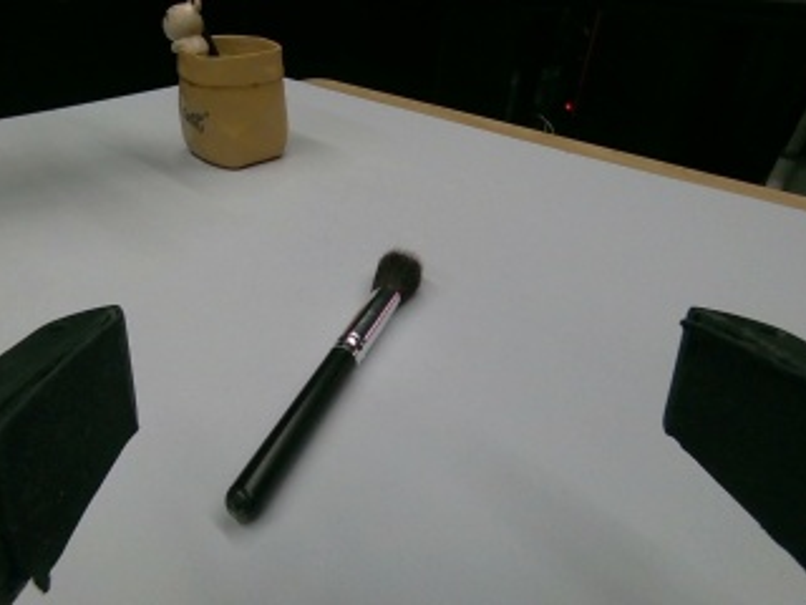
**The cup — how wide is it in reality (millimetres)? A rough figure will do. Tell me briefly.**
The cup is approximately 73 millimeters in width.

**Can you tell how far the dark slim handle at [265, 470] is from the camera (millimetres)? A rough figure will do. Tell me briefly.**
The dark slim handle at [265, 470] lies at roughly 163 millimeters from the camera.

